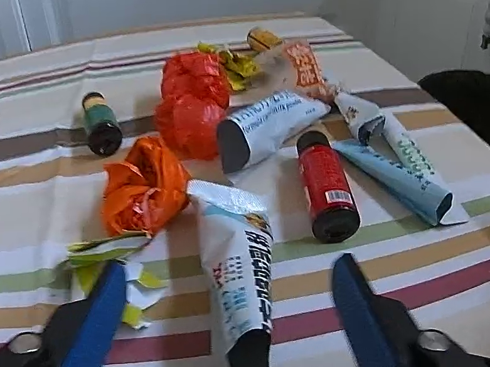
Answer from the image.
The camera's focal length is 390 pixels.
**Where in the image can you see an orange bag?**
[144, 187]

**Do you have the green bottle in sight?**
yes

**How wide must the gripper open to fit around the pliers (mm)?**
I can't tell, because I don't see any pliers.

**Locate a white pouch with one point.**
[241, 281]

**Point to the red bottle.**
[324, 180]

